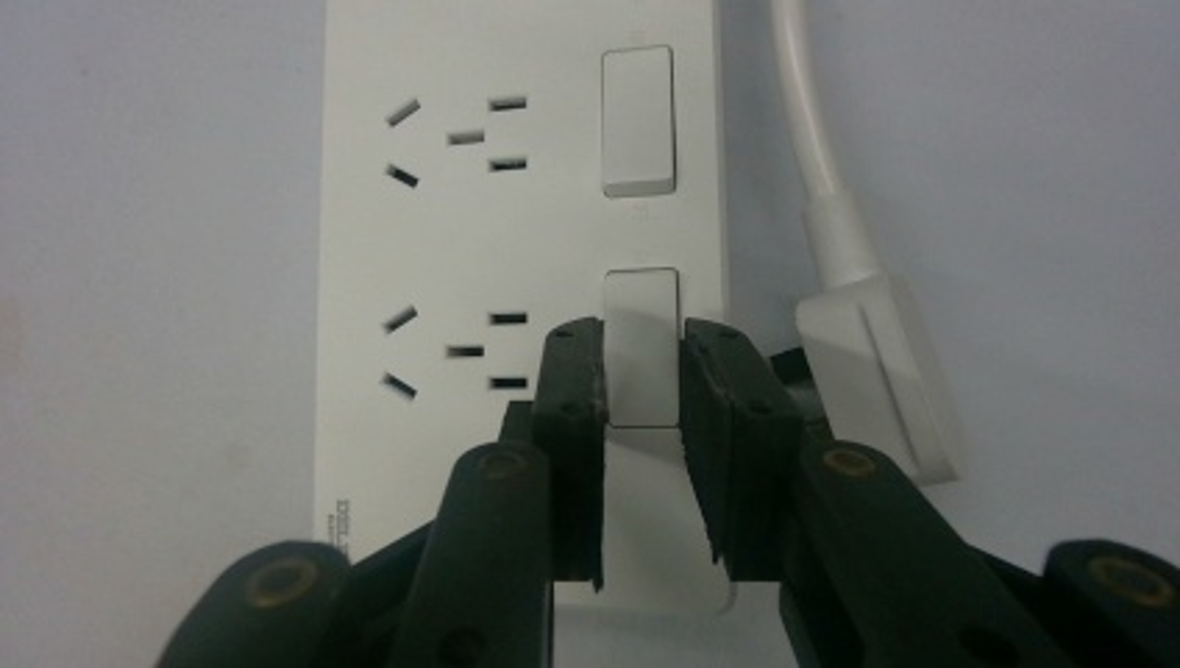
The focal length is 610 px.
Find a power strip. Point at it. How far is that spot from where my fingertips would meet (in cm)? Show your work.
Where the fingertips would meet: pixel (636, 368), depth ≈ 11.2 cm
Power strip: pixel (527, 201), depth ≈ 12.0 cm
Ahead = object depth − fingertip depth = 12.0 − 11.2 = 0.8 cm
Right of the fingertips ≈ -2.1 cm
Down from the fingertips ≈ -3.3 cm
Total distance = √(ahead² + right² + down²) = √(0.8² + (-2.1)² + (-3.3)²) = 4.0 cm
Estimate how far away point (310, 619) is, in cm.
5.2
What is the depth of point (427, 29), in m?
0.128
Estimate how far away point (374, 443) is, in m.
0.124
